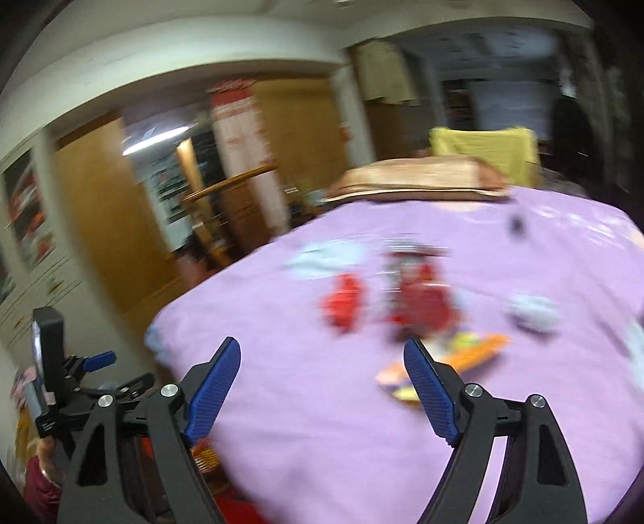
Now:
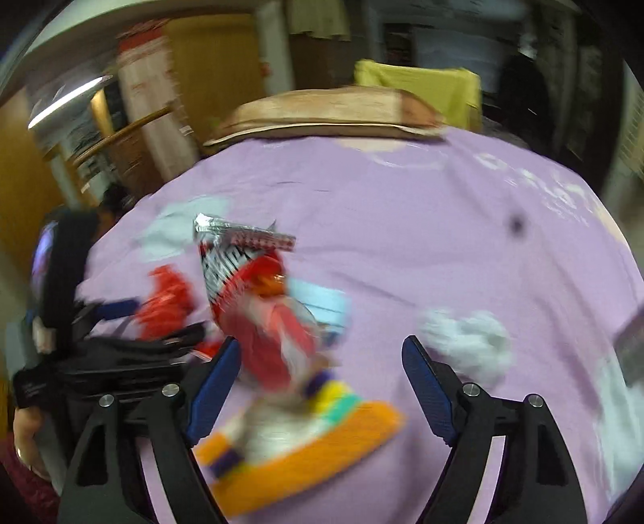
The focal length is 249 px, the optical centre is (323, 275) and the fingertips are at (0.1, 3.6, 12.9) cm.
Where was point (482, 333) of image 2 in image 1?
[545, 304]
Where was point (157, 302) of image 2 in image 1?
[346, 293]
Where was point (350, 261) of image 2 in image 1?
[459, 278]
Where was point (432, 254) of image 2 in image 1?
[510, 273]
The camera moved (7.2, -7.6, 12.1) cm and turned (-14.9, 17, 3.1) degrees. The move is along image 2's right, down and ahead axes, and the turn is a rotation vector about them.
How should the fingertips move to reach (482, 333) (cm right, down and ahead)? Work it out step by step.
In image 1: (545, 304)
Lens distortion: large, but it has little effect on this depth
Corrected for the turn = (545, 304) rotated by (14.9, -17, -3.1) degrees = (438, 231)
Shift in y = 231 - 333 = -102 px
Pixels from centre = 231 - 275 = -44 px
Depth = (focal length * move down - pixels from centre * move ahead) / shift = (249 * (-7.6) - (-44) * 12.1) / (-102) = (-1892.4 - (-532.4)) / (-102) = -1360 / (-102) = 13.3 cm
Right of the camera ~ 10.2 cm
Down from the camera ~ 3.7 cm
Offset = (right, down, depth) - fingertips = (10.2, 3.7, 13.3) - (0.1, 3.6, 12.9) = (10.1, 0.1, 0.4) cm
Is that point where the fingertips would close? no
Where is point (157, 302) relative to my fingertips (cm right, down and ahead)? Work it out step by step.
In image 1: (346, 293)
Lens distortion: too large to triangulate
Depth ~ 16.7 cm
Right of the camera ~ -13.4 cm
Down from the camera ~ 2.2 cm
Offset = (right, down, depth) - fingertips = (-13.4, 2.2, 16.7) - (0.1, 3.6, 12.9) = (-13.5, -1.4, 3.8) cm
Is that point where the fingertips would close? no
